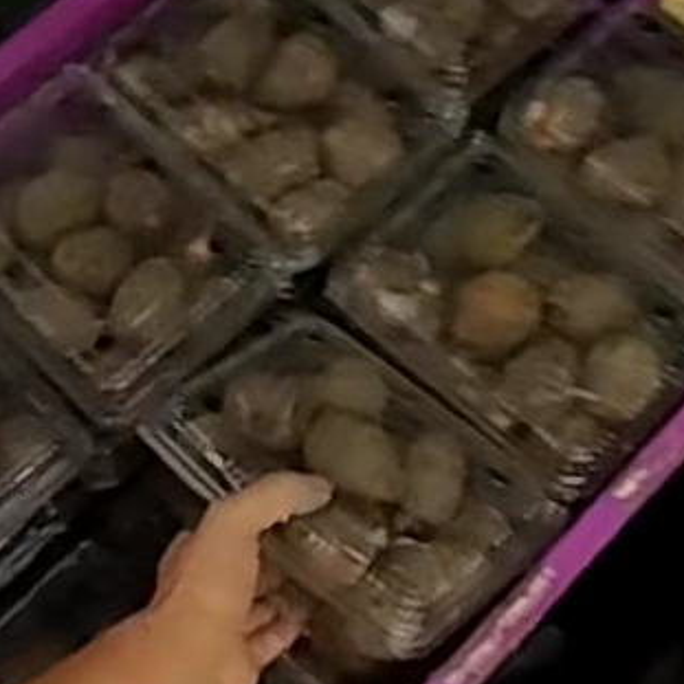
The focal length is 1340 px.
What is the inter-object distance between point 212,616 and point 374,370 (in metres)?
0.176

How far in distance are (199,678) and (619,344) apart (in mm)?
282

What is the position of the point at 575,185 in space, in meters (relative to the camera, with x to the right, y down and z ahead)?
(0.120, -0.080, 0.715)

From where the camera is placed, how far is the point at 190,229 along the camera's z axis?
68.7 cm

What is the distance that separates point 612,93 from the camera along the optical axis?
0.770 meters

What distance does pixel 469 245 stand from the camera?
69.9cm

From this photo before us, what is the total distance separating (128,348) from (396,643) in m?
0.197

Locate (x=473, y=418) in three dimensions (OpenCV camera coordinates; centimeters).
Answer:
(6.4, 3.8, 66.0)

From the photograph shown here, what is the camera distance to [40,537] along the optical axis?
683 mm

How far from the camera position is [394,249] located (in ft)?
2.273

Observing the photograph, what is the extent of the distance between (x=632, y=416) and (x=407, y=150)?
0.582 ft

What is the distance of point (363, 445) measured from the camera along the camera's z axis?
624mm

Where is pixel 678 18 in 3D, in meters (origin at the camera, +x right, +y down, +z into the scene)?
(0.182, -0.176, 0.762)

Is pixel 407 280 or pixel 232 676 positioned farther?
pixel 407 280

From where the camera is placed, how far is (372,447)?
0.624 metres

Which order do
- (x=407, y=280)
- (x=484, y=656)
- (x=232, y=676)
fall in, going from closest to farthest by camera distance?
(x=232, y=676) < (x=484, y=656) < (x=407, y=280)

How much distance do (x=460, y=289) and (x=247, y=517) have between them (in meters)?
0.192

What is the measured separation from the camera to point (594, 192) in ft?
2.337

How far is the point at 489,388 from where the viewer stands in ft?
2.193

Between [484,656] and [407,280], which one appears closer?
[484,656]

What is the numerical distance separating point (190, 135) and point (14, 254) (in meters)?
0.112

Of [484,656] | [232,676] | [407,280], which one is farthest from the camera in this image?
[407,280]

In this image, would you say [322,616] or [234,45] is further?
[234,45]
